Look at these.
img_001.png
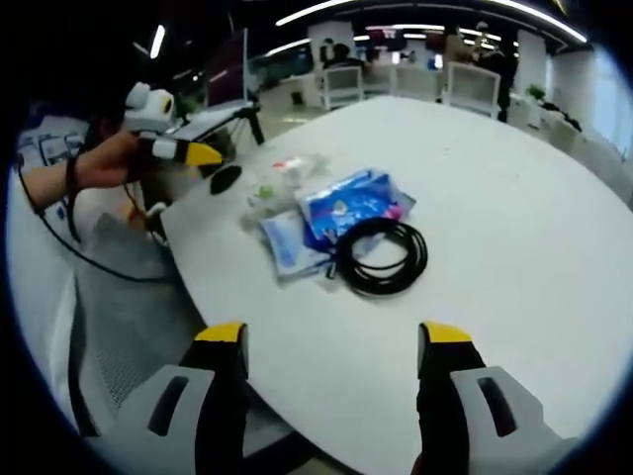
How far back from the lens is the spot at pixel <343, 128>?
59.4 cm
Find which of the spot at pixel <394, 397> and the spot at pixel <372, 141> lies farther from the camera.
The spot at pixel <372, 141>
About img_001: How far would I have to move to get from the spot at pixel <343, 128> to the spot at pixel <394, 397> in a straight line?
65.7 cm
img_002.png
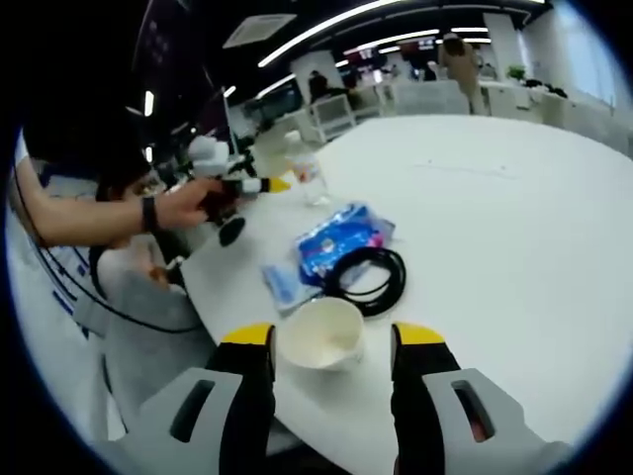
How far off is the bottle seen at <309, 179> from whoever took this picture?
44.2 cm
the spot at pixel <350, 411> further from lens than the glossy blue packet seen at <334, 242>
No
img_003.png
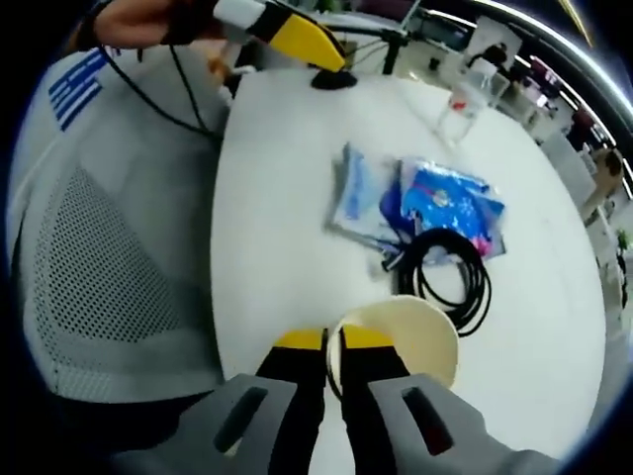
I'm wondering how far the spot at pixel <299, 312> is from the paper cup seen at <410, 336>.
9.2 cm
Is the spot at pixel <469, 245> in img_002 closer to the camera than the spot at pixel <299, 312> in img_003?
No
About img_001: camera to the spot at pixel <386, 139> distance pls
49.7 cm
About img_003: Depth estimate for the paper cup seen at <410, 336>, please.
9.8 cm
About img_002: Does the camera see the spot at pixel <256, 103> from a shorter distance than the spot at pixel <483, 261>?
No
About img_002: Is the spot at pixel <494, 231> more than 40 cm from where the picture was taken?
No
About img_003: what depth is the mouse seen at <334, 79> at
33.7 cm
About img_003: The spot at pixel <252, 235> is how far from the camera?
18.6 cm
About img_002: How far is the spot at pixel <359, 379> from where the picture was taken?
17.8 cm
